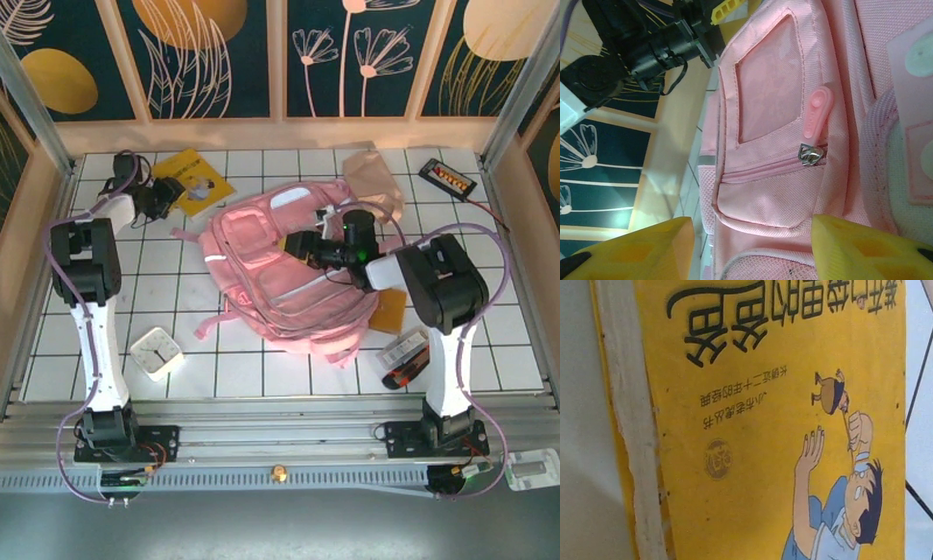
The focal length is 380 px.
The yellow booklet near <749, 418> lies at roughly 10.0 centimetres from the camera.
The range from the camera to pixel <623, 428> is 8.8 centimetres.
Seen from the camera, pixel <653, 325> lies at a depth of 7.9 centimetres.
